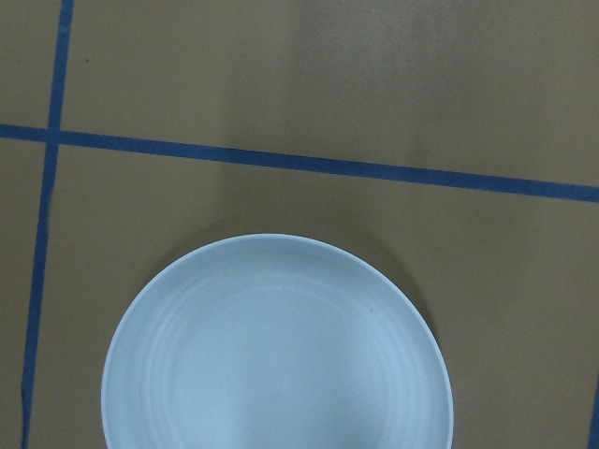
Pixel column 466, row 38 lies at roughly twenty-nine centimetres from the camera.
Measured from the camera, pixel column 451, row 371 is thirty centimetres away.
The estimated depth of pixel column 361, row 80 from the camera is twenty-nine centimetres.
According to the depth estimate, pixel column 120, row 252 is thirty-one centimetres from the camera.
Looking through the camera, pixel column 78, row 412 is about thirty-two centimetres away.
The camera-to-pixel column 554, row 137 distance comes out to twenty-eight centimetres.
